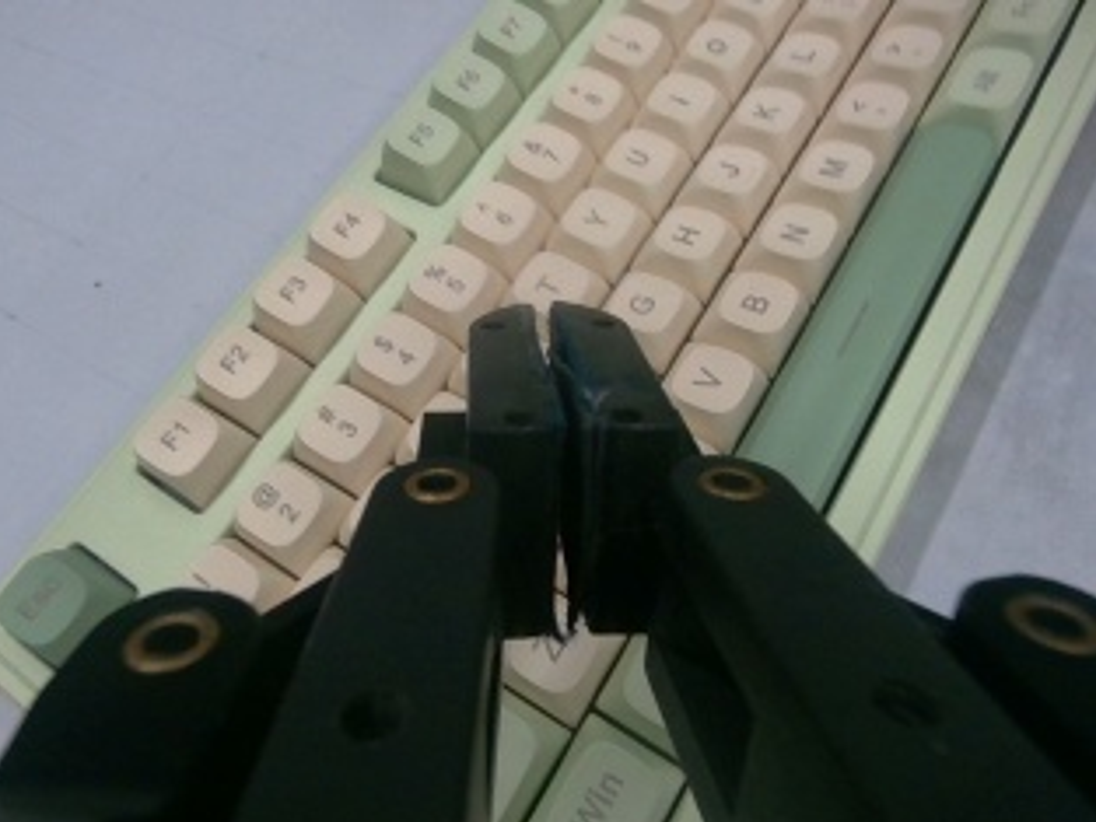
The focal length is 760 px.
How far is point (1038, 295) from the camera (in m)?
0.167
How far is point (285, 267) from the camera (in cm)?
16.1
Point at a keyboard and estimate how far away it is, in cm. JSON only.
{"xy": [751, 173], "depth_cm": 16.0}
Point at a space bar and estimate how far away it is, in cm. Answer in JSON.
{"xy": [814, 417], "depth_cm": 13.6}
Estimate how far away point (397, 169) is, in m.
0.175
